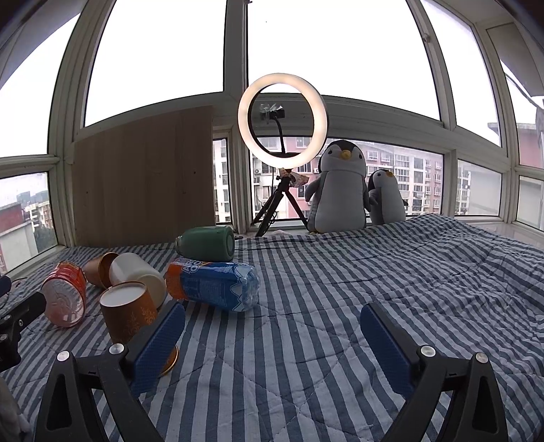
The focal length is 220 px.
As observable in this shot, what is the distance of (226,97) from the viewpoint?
591 mm

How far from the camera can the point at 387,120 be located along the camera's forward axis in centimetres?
63.7

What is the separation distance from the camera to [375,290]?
0.993 ft

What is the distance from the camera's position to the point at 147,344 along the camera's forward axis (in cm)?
6.4

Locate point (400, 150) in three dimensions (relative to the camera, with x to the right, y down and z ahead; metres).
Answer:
(0.492, -0.282, 0.718)

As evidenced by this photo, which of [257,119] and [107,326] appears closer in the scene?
[107,326]

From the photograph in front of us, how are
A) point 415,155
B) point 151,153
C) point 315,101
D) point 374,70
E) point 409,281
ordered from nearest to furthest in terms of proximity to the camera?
point 409,281, point 315,101, point 151,153, point 374,70, point 415,155

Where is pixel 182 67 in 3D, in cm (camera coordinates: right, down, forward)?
(-30.0, -53.5, 57.4)

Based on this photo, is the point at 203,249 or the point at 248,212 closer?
the point at 203,249

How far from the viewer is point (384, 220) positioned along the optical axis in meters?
0.633

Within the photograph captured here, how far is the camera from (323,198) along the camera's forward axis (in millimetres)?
631

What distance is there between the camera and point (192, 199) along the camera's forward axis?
58.6 centimetres

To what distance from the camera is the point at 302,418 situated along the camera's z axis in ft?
0.390

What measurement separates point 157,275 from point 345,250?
387 mm

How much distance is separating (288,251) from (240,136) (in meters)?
0.378

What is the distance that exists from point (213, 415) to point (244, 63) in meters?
0.830

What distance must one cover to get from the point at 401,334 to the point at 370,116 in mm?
745

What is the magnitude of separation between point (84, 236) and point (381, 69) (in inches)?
50.02

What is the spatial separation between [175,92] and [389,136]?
0.742m

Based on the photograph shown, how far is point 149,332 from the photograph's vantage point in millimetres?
71

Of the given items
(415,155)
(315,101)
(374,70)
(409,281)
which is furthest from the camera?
(415,155)

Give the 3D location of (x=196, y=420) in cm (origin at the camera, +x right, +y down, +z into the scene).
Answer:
(-6.1, 15.8, 11.4)
